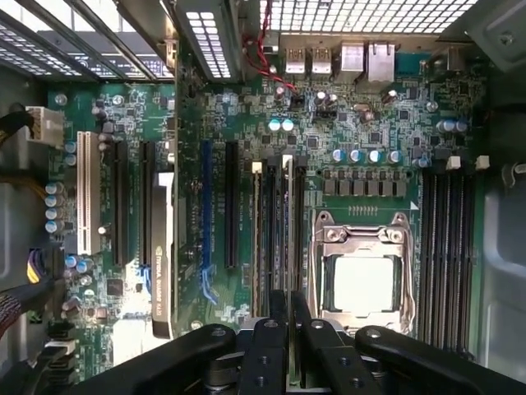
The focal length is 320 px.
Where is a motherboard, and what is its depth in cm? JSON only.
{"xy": [283, 188], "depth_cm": 23.2}
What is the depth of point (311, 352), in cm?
9.5
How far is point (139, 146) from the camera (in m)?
0.228
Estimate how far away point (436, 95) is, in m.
0.235
